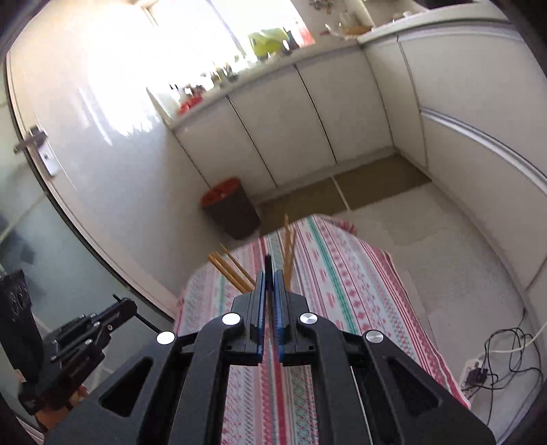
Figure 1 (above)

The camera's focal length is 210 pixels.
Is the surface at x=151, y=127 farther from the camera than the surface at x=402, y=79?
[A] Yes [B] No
[A]
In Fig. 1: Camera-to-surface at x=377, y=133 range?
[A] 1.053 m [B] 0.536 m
[A]
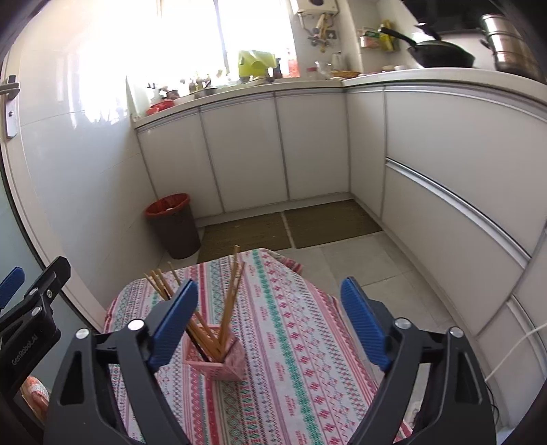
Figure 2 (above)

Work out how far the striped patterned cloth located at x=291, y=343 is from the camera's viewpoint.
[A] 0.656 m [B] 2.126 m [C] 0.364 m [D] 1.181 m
[C]
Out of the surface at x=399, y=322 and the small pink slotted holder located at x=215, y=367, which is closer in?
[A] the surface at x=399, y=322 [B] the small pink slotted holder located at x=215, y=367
[A]
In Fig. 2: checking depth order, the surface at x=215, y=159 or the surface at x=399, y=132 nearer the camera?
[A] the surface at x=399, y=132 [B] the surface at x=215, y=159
[A]
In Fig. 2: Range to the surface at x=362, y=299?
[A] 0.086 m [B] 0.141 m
[A]
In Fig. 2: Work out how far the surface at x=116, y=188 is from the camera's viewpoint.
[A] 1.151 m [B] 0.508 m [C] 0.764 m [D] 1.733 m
[C]
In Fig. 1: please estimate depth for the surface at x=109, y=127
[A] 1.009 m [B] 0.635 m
[B]
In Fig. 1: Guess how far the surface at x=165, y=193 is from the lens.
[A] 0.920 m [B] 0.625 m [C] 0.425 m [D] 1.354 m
[A]
